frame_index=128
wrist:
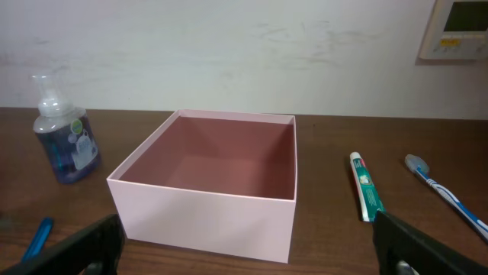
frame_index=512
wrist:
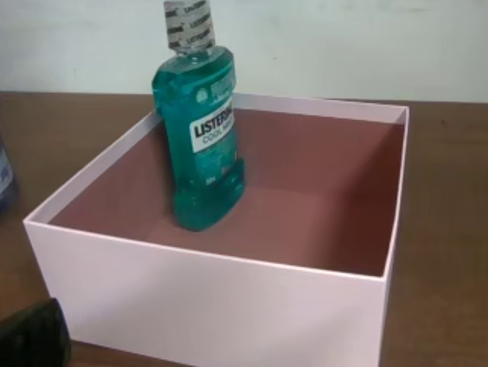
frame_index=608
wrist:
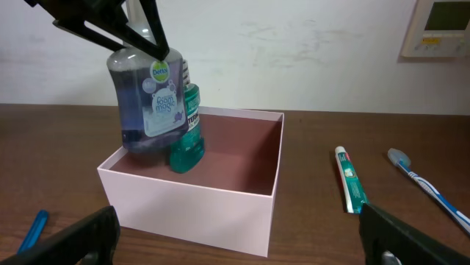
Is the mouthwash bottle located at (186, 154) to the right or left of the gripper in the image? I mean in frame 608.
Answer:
left
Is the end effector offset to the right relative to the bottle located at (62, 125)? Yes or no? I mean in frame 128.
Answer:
yes
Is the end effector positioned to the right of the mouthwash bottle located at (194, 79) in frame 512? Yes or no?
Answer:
yes
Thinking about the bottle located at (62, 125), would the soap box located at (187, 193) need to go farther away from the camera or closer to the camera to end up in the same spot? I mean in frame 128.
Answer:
farther
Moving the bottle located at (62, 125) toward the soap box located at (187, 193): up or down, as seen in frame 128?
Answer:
down
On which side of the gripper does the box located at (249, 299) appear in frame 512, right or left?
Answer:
left
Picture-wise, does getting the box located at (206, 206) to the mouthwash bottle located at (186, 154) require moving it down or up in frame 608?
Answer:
up
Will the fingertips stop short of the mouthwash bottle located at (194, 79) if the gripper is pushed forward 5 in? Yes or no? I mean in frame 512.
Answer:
yes
